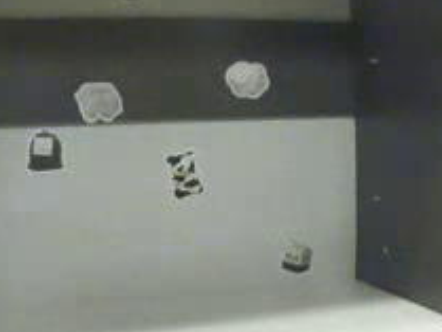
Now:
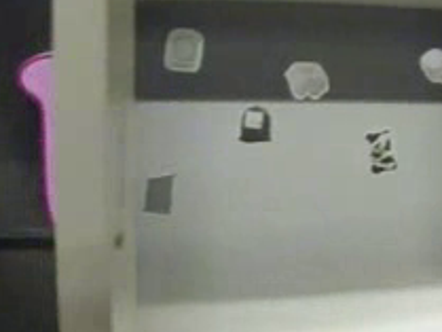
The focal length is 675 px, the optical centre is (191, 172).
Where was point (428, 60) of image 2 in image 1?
[234, 74]
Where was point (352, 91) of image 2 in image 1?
[150, 111]
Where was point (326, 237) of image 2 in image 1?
[129, 268]
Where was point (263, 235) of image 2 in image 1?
[60, 268]
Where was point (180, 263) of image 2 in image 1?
out of view
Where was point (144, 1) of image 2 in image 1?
out of view
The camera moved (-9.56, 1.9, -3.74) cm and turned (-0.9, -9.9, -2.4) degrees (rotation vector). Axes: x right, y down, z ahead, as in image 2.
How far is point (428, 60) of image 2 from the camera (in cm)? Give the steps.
In image 1: (234, 74)
Lens distortion: too large to triangulate
Estimated depth ≈ 70.5 cm
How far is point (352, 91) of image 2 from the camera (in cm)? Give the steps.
In image 1: (150, 111)
Lens distortion: too large to triangulate
Estimated depth ≈ 70.1 cm
